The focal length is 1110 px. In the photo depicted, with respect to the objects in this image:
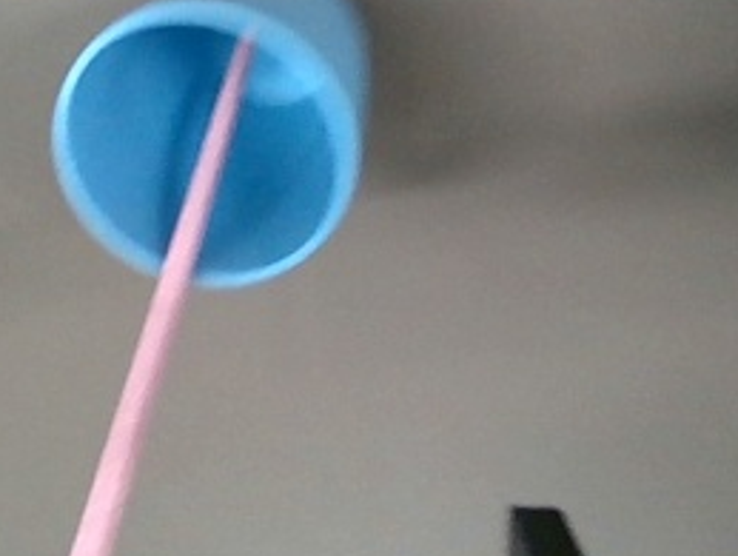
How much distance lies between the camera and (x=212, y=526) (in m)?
0.483

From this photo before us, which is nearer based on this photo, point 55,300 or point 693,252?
point 693,252

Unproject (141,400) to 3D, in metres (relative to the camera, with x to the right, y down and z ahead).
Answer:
(-0.051, 0.027, 0.250)

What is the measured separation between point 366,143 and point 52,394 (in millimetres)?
177

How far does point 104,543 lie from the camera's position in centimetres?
23.0

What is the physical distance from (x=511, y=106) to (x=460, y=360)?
0.104 metres

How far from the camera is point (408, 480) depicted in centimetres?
45.7

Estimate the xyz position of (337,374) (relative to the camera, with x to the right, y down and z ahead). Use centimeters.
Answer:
(-1.3, 3.7, 43.7)

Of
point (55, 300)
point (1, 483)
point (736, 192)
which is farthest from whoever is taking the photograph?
point (1, 483)

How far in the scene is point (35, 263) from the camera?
0.430 meters

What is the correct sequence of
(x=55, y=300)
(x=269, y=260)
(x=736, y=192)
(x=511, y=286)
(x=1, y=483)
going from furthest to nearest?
(x=1, y=483) → (x=55, y=300) → (x=511, y=286) → (x=736, y=192) → (x=269, y=260)

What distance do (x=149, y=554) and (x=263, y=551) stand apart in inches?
2.05

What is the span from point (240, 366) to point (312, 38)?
0.192 metres

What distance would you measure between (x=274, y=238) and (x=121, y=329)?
0.495 feet

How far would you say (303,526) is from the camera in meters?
0.476

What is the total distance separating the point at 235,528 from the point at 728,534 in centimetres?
19.9

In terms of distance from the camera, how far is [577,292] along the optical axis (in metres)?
0.406

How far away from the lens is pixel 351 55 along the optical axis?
320 millimetres

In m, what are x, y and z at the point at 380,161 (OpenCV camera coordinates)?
(0.004, -0.042, 0.391)

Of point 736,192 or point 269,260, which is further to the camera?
point 736,192

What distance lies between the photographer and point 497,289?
1.345 ft

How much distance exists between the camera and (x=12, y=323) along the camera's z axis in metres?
0.445

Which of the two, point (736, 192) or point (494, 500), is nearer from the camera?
point (736, 192)
